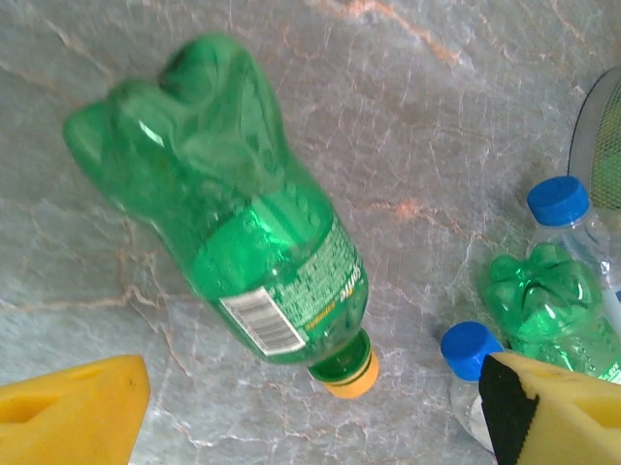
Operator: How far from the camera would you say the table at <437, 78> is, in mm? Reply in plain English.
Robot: From where the picture was taken, the table at <437, 78> is about 231 millimetres away.
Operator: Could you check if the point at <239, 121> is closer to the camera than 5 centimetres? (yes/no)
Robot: no
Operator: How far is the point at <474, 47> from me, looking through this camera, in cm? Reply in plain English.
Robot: Measured from the camera, the point at <474, 47> is 24.6 centimetres away.
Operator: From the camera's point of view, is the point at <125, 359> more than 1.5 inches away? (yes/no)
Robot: yes
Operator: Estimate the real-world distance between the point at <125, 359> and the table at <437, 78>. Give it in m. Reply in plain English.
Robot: Between the point at <125, 359> and the table at <437, 78>, the distance is 0.224 metres.
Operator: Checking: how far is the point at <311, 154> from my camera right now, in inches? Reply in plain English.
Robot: Relative to the camera, the point at <311, 154> sits at a depth of 7.5 inches.
